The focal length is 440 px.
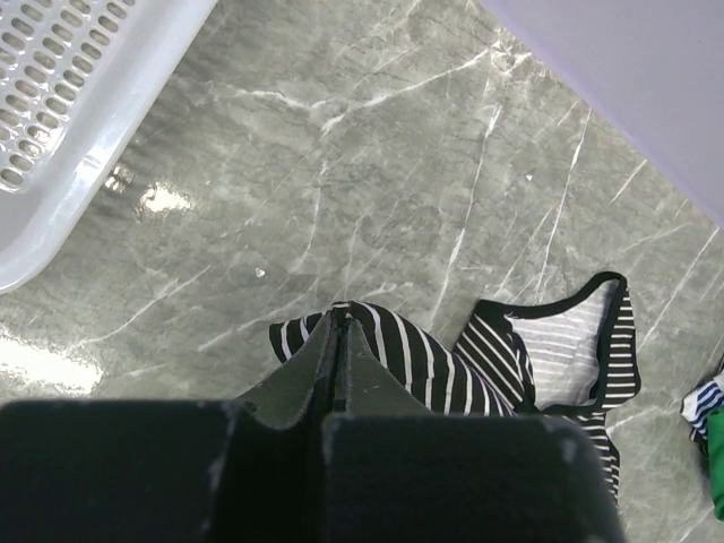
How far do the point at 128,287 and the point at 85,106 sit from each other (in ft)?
0.361

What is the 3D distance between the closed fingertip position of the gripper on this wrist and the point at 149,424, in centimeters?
11.7

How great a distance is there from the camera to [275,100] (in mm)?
304

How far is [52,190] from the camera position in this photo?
0.175 m

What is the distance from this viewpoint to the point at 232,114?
0.965ft

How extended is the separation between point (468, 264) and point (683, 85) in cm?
22.1

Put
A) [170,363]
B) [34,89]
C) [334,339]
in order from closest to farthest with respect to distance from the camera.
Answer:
[334,339], [34,89], [170,363]

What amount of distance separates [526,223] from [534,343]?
0.373 ft

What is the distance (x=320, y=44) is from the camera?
312mm

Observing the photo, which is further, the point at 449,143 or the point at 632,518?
the point at 632,518

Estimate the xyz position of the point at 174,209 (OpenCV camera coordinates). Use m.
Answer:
(-0.120, -0.042, 0.286)

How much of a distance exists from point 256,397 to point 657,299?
528 mm

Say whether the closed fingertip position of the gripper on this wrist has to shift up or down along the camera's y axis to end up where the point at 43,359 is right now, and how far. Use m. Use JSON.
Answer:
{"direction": "down", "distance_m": 0.034}

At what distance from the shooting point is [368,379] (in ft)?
0.302

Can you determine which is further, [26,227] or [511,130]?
[511,130]

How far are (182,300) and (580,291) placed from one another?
14.30 inches

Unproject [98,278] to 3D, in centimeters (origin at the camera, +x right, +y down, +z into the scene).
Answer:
(-16.3, 0.3, 27.4)

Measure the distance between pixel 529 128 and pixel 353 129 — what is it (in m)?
0.169

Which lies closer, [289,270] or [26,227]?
[26,227]

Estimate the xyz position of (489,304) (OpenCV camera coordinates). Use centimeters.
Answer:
(11.4, 2.7, 39.0)

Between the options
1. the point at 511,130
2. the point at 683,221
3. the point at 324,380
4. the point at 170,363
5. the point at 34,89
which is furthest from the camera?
the point at 683,221

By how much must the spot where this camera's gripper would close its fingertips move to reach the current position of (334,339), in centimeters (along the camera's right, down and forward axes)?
(-0.1, 0.0, -2.8)

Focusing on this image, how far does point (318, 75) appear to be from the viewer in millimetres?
313

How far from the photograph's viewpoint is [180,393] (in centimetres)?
29.9

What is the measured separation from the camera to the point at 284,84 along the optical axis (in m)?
0.305

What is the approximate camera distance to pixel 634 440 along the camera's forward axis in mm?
490

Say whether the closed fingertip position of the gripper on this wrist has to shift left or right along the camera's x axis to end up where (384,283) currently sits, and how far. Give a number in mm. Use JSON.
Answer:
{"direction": "right", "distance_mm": 24}
